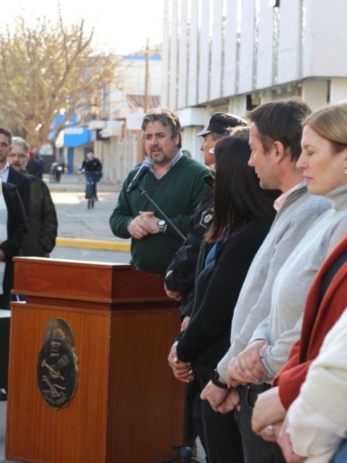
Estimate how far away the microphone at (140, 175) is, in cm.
678.1
